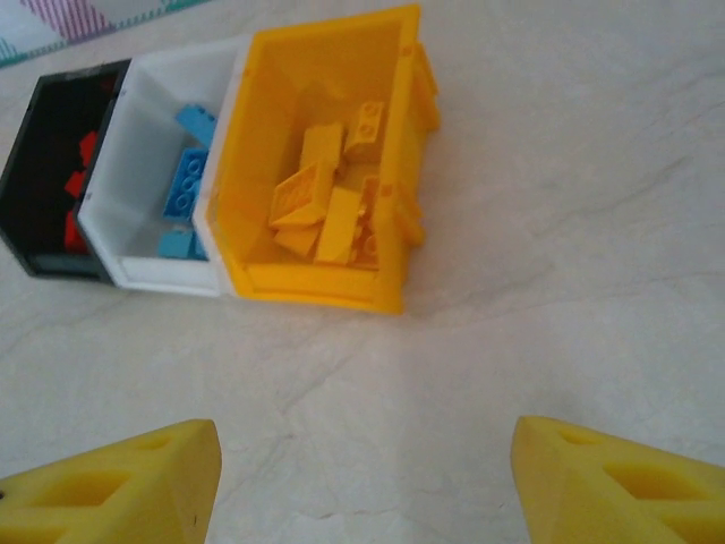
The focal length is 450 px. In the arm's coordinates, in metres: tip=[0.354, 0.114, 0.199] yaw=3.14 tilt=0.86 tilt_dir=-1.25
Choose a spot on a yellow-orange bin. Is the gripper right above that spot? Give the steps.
Yellow-orange bin: pixel (315, 74)
Spot straight below the gripper: (475, 435)
Offset right in the picture ~ -0.081 m
Offset up in the picture ~ 0.244 m
Picture right, in the arm's axes = (cos(yaw), sin(yaw)) = (cos(3.14), sin(3.14)) = (-1.000, 0.002)
Picture up, in the arm's axes = (-sin(yaw), cos(yaw)) = (-0.002, -1.000)
Move = offset right * picture right + offset up * picture up = -0.081 * (-1.000, 0.002) + 0.244 * (-0.002, -1.000) = (0.081, -0.244) m
Target = tip + move = (0.354, 0.114) + (0.081, -0.244) = (0.435, -0.130) m
Distance to move = sqrt(0.081**2 + (-0.244)**2) = 0.257 m
Lined up (within 0.02 m)? 0.257 >= 0.02, so no
